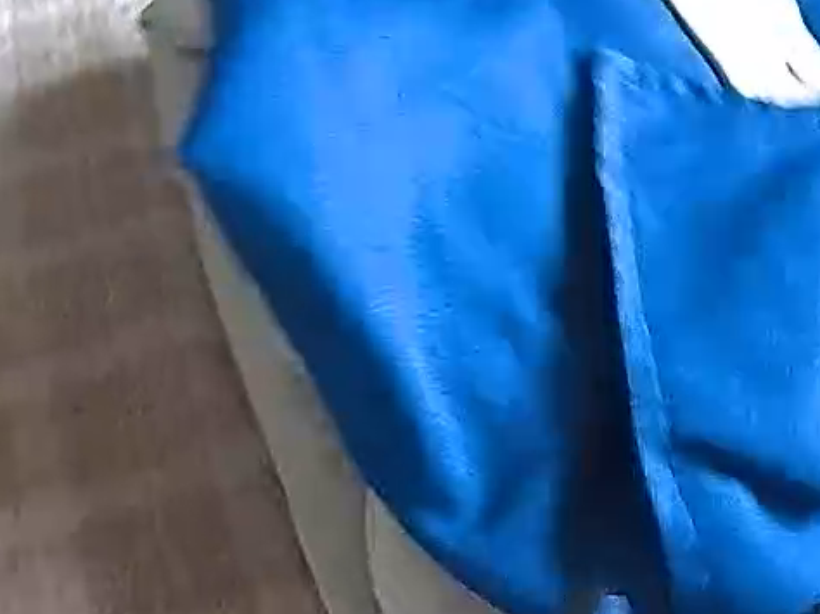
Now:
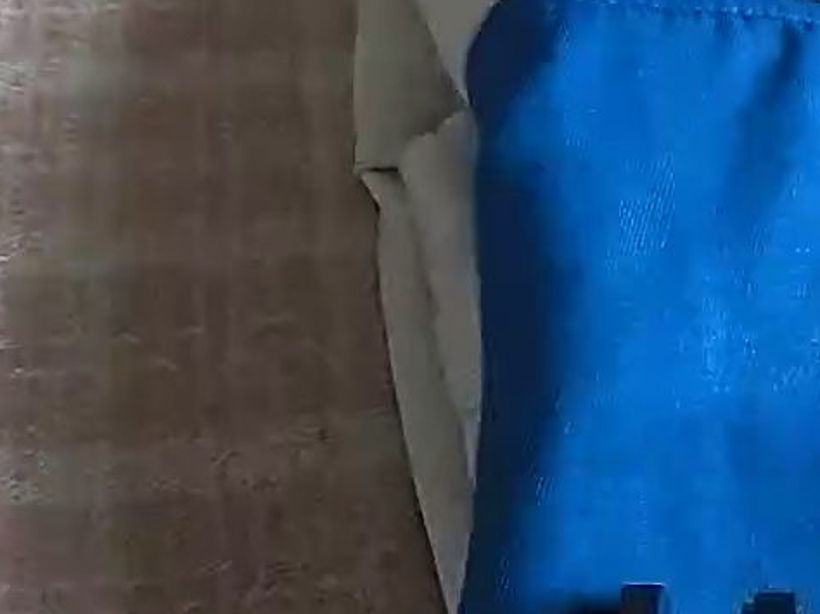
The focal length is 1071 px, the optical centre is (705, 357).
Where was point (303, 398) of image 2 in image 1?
[158, 315]
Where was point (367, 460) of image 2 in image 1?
[201, 340]
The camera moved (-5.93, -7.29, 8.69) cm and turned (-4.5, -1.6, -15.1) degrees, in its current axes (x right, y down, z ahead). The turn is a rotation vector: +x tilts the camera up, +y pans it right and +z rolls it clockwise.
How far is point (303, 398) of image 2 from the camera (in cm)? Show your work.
Match in image 1: (158, 315)
Lens distortion: too large to triangulate
Depth ≈ 16.5 cm
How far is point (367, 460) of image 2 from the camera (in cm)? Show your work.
Match in image 1: (201, 340)
Lens distortion: too large to triangulate
Depth ≈ 16.5 cm
